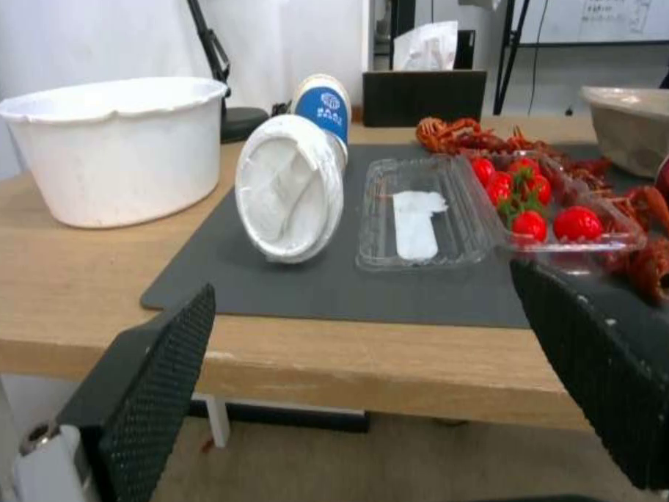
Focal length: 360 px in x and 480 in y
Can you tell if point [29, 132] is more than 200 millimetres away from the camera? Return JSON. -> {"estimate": true}
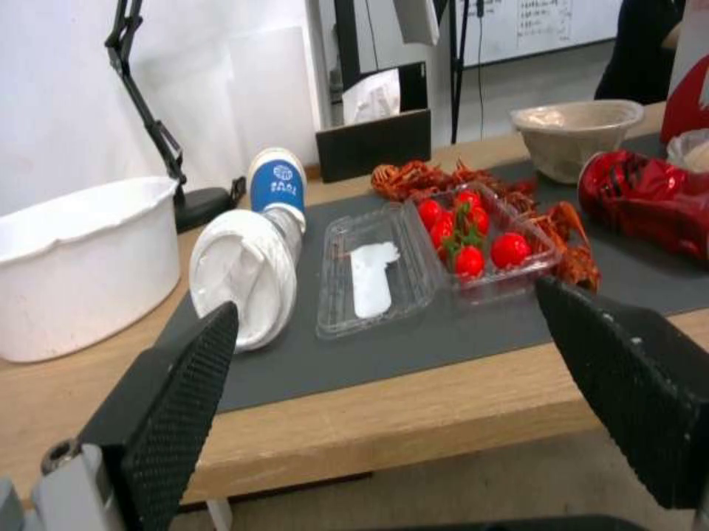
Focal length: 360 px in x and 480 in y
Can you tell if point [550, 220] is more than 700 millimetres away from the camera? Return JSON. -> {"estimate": false}
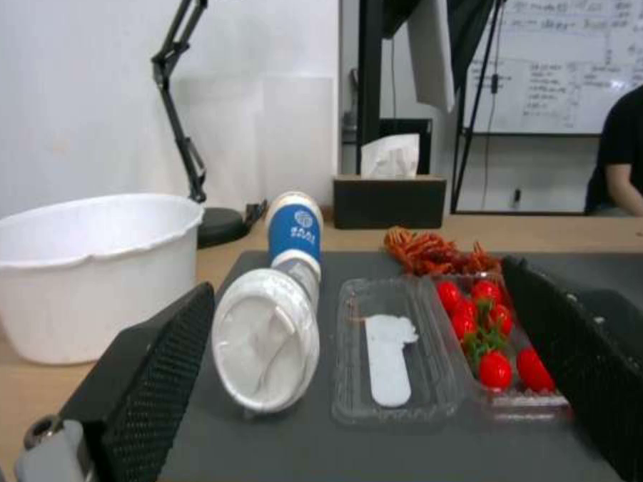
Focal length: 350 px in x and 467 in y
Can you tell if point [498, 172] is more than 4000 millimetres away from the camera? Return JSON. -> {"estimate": false}
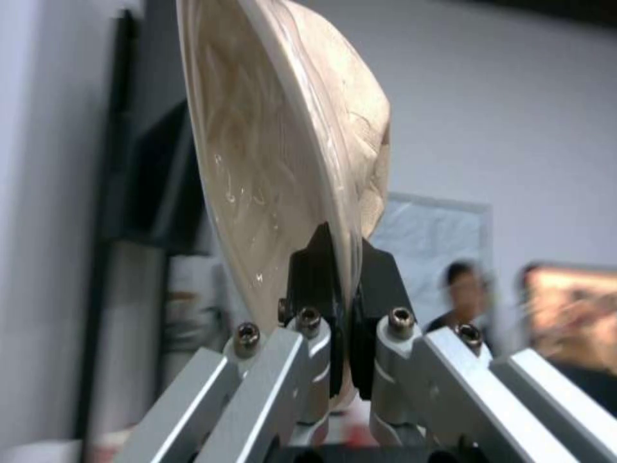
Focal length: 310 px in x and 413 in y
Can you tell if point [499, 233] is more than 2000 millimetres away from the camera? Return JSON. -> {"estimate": true}
